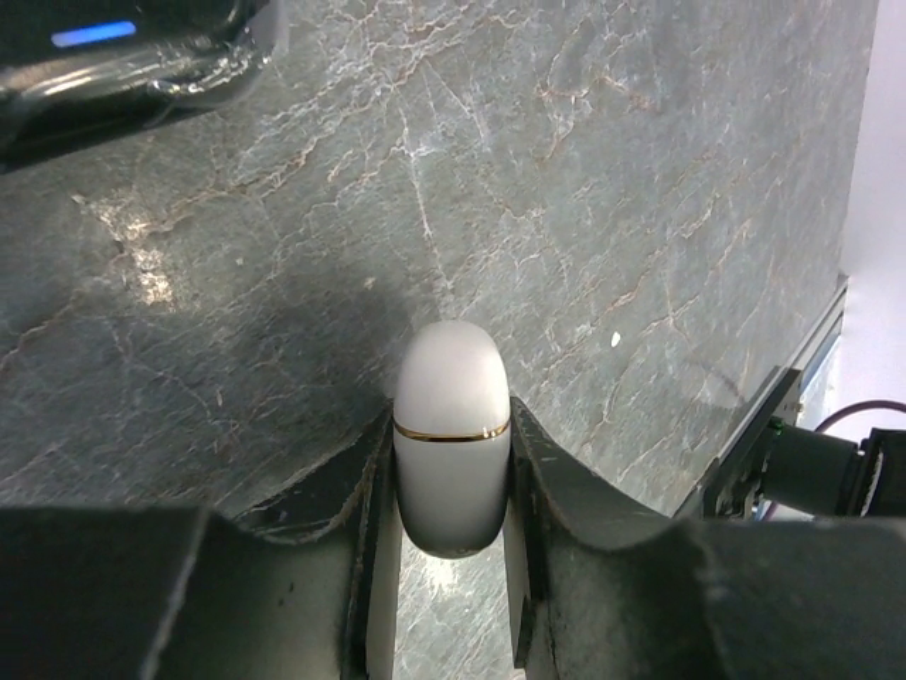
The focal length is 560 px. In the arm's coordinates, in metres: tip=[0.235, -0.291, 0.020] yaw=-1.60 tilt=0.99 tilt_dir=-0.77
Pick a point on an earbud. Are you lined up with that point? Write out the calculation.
Earbud: at (450, 407)
Going straight down, the gripper lands at: (419, 400)
Gap right in the picture ≈ -0.034 m (as if seen from straight overhead; perspective puts the point's pixel right of the landing spot)
Gap up in the picture ≈ 0.017 m
Picture right, in the arm's axes = (cos(yaw), sin(yaw)) = (cos(-1.60), sin(-1.60)) = (-0.029, -1.000)
Picture up, in the arm's axes = (-sin(yaw), cos(yaw)) = (1.000, -0.029)
Move = gap right × picture right + gap up × picture up = -0.034 × (-0.029, -1.000) + 0.017 × (1.000, -0.029) = (0.018, 0.034) m
Goal = tip + move = (0.235, -0.291) + (0.018, 0.034) = (0.253, -0.257) m
Length of the move = √(0.018² + 0.034²) = 0.038 m
Lined up (within 0.02 m)? 0.038 ≥ 0.02, so no
